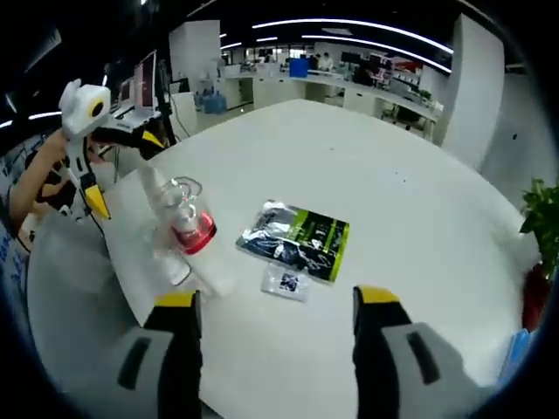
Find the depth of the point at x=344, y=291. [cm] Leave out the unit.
22.0
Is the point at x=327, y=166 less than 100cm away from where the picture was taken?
yes
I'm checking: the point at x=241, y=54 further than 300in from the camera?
no
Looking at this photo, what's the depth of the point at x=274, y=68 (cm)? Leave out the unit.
234.0
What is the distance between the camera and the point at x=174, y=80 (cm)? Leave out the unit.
304.0
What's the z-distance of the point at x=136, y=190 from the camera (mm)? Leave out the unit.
389
